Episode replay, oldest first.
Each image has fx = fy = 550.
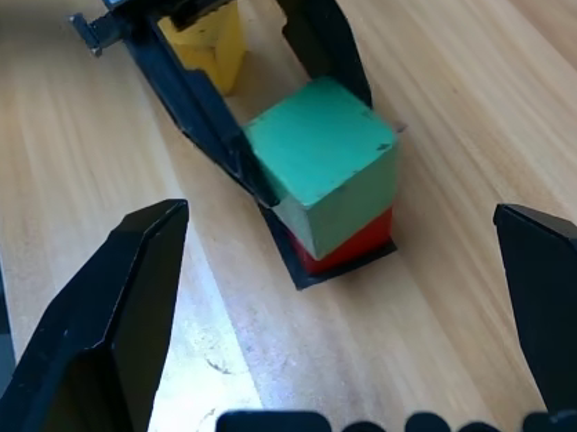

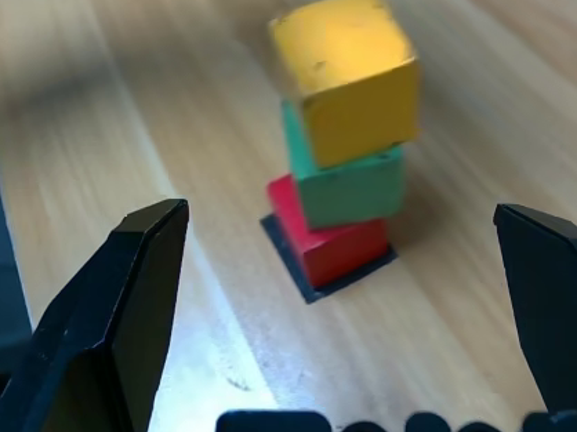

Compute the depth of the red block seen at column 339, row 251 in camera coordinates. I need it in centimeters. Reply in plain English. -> From the look of it, the red block seen at column 339, row 251 is 23.9 centimetres from the camera.
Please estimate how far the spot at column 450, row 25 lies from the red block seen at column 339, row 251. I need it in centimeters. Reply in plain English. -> The segment joining the spot at column 450, row 25 and the red block seen at column 339, row 251 has a length of 18.1 centimetres.
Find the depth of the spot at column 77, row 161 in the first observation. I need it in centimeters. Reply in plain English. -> The spot at column 77, row 161 in the first observation sits 28.4 centimetres from the camera.
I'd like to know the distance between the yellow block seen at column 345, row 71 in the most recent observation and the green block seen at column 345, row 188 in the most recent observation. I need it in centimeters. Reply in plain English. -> The real-world distance between the yellow block seen at column 345, row 71 in the most recent observation and the green block seen at column 345, row 188 in the most recent observation is approximately 5.4 centimetres.
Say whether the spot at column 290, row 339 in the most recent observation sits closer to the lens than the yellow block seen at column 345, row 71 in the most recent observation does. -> no
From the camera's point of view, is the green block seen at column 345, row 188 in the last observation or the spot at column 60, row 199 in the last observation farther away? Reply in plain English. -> Of the spot at column 60, row 199 in the last observation and the green block seen at column 345, row 188 in the last observation, the camera is farther from the spot at column 60, row 199 in the last observation.
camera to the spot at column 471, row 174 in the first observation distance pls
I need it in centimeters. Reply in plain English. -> The spot at column 471, row 174 in the first observation is at a depth of 26.3 centimetres.
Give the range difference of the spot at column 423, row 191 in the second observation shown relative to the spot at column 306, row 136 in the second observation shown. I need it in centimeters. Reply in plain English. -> Measured from the camera, the spot at column 423, row 191 in the second observation shown sits behind the spot at column 306, row 136 in the second observation shown by 9.4 centimetres.
